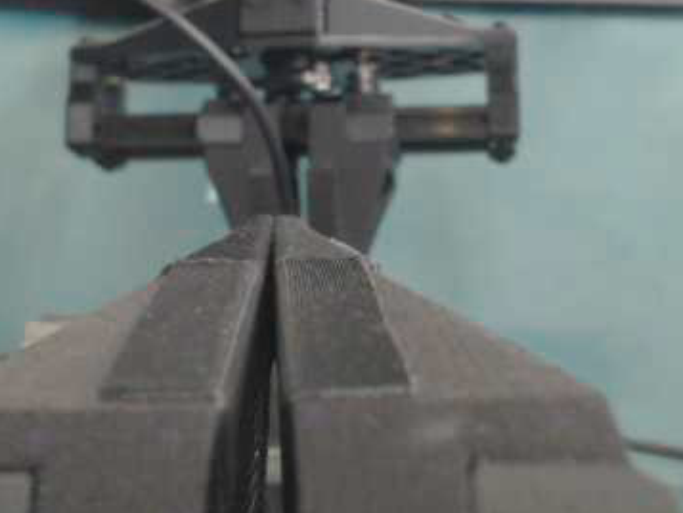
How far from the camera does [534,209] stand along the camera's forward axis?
0.615 meters

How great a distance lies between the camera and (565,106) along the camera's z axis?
0.695 m

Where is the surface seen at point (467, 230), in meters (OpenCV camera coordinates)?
(0.062, -0.013, 0.599)

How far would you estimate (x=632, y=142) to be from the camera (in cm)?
66.9

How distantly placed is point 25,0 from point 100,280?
0.281m

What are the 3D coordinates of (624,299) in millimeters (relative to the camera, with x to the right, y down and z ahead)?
(130, 20, 565)

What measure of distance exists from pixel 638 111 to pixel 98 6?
33.7 centimetres

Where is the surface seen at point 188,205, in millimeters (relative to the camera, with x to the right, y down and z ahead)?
(-76, -25, 602)

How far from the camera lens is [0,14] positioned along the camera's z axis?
2.442ft

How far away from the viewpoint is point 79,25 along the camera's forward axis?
0.739 metres

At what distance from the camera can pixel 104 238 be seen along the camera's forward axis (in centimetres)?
57.9

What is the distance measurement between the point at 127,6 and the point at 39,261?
25.5 cm

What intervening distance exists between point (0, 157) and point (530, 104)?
0.295m

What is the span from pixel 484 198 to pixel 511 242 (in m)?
0.037

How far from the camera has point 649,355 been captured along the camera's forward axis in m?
0.536

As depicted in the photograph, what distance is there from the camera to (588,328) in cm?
54.8

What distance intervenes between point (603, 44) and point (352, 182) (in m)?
0.402

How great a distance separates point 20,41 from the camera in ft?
2.368
